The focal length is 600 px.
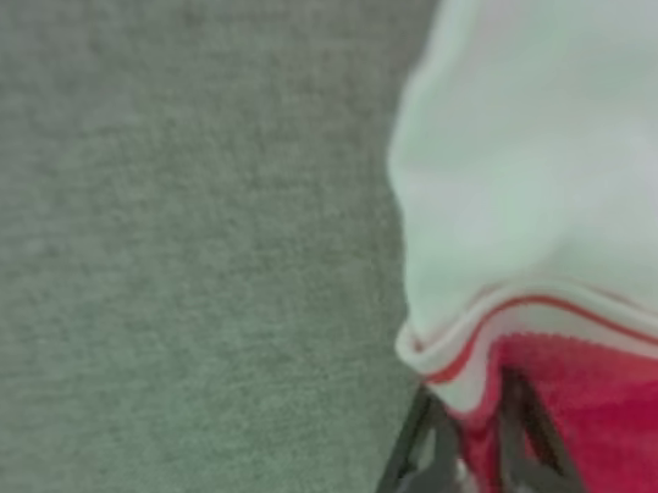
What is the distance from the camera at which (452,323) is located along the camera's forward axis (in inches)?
3.74

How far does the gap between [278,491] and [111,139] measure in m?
0.07

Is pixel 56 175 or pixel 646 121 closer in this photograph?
pixel 646 121

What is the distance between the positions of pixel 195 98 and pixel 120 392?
5.4cm

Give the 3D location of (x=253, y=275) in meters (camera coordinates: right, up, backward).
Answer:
(-0.012, -0.005, -0.106)

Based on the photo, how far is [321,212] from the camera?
0.329ft

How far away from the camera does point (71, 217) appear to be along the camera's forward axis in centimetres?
10.7

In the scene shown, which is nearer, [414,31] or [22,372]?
[414,31]

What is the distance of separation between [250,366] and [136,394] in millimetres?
21

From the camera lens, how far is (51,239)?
0.11 meters

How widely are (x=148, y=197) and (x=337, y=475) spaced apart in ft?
0.20

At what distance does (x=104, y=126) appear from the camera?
10.2 centimetres

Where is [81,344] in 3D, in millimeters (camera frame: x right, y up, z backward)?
(-41, -17, -114)

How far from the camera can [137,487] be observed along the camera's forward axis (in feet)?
0.41

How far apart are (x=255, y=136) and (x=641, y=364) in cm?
7.3

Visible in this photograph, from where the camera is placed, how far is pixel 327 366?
0.360 feet

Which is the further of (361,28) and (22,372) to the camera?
(22,372)

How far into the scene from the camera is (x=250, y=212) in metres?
0.10

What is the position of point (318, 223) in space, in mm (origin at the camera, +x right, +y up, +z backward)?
(-2, 4, -101)

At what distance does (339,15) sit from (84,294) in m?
0.06

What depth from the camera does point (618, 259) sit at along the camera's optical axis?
0.294 ft
